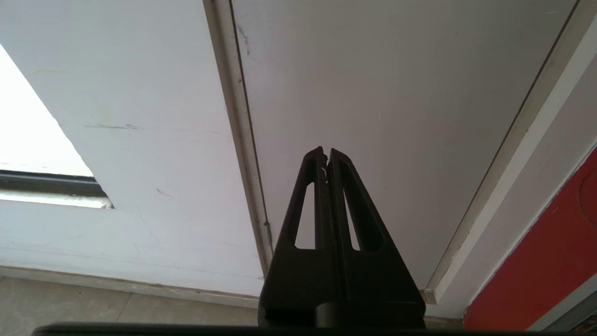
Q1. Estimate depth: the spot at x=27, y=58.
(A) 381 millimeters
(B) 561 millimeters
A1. (B)

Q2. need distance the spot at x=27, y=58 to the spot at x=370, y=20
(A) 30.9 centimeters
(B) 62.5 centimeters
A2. (B)

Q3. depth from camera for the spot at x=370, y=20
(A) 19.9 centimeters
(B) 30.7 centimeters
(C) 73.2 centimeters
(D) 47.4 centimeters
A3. (D)

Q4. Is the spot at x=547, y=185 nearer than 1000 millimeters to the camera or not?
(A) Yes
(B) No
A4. (A)

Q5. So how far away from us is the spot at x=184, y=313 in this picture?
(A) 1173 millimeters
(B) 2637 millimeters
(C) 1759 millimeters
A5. (A)

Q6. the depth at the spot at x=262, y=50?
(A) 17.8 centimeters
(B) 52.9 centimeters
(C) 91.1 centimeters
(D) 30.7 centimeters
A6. (B)

